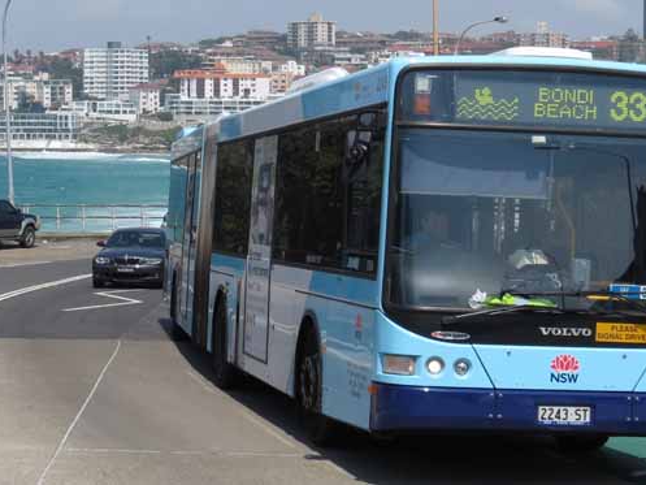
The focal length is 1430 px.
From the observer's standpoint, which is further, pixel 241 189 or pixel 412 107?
pixel 241 189

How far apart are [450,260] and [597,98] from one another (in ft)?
5.29

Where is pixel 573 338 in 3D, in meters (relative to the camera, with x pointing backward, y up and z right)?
(-9.79, -0.66, 1.72)

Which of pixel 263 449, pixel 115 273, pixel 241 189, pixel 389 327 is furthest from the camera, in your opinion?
pixel 115 273

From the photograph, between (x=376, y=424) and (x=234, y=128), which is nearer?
(x=376, y=424)

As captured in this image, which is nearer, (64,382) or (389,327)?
(389,327)

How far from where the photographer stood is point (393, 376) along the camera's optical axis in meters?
9.68

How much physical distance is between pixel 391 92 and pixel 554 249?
156cm

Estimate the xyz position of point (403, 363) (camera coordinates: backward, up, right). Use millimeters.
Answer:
(-9674, -819, 546)

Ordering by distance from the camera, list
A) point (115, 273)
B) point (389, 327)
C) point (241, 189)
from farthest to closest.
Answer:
1. point (115, 273)
2. point (241, 189)
3. point (389, 327)

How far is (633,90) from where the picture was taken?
1017 cm

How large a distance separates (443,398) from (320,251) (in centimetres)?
231

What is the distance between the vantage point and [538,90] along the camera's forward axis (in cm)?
1004

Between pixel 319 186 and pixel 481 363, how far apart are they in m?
2.59

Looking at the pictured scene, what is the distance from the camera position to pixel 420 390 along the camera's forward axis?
9.61 meters

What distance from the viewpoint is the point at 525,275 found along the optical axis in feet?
32.1

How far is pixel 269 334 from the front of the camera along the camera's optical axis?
1315cm

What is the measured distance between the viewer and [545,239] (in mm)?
9827

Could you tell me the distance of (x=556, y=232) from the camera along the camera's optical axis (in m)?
9.83

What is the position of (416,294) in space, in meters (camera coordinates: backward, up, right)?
(-9.76, -0.36, 0.64)

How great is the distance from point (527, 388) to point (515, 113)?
191cm

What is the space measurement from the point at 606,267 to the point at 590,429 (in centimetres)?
113

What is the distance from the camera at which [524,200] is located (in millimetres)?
9865
